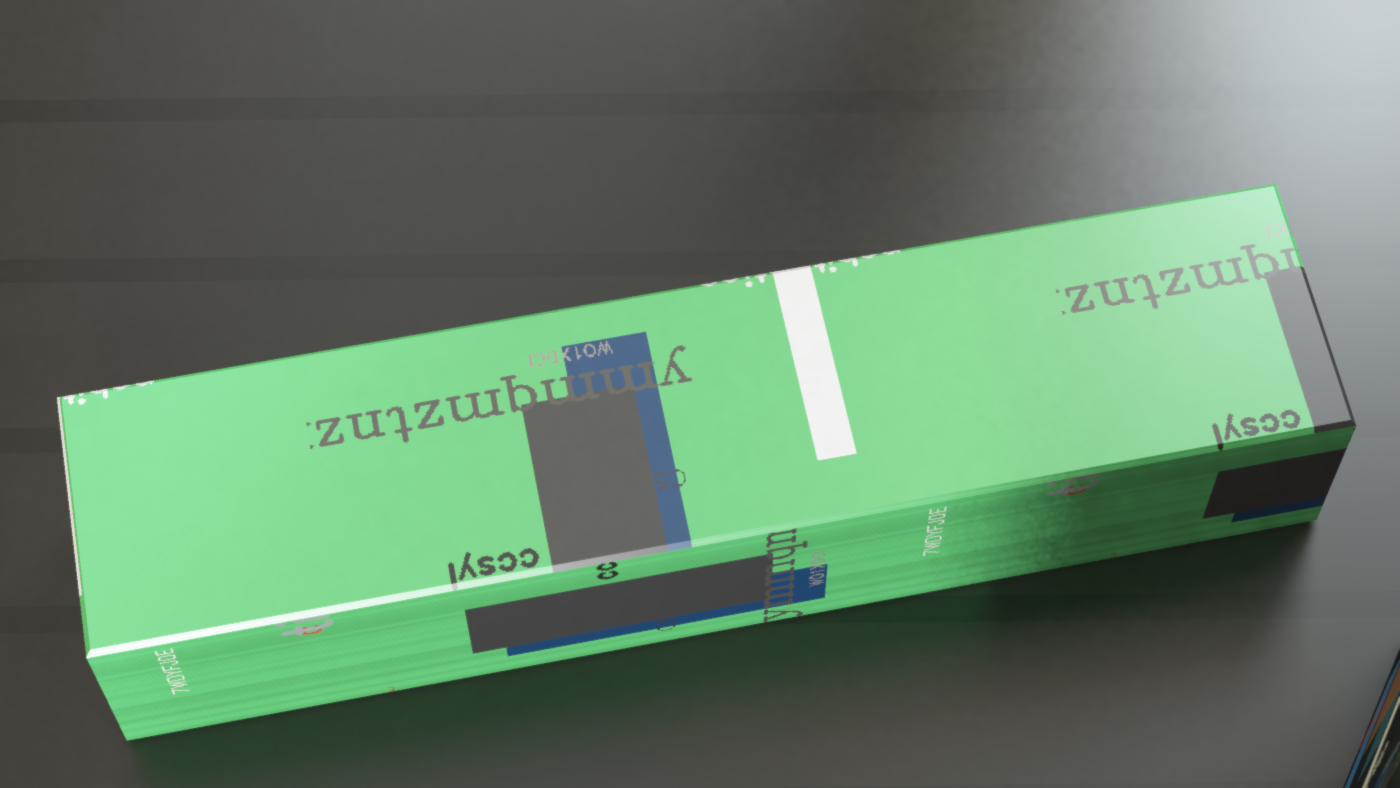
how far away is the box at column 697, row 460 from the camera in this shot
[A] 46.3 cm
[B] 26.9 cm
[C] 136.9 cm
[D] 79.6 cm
A
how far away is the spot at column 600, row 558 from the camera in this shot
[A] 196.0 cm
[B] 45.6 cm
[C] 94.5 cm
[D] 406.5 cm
B
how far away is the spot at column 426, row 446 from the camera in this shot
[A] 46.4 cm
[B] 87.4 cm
A
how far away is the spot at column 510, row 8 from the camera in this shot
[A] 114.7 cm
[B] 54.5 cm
B
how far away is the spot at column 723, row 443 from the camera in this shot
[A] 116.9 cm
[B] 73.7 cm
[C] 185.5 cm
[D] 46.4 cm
D
